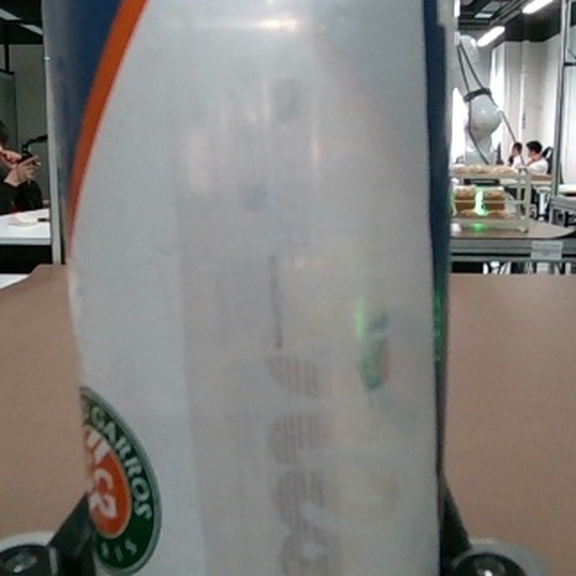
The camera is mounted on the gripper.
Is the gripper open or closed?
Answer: The gripper is open, with its fingers spread apart.
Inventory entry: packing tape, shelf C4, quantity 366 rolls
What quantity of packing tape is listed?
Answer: 366 rolls
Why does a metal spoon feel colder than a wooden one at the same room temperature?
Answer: Metal conducts heat away from your hand faster than wood does.
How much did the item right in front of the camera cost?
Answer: I can't tell what it cost from the photo.
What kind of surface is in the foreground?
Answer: A plain brown tabletop
Which way, up or down in its own camera frame, should the end effector shift to point directly at the can near (256, 274)? Format: JSON
Answer: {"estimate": "up"}
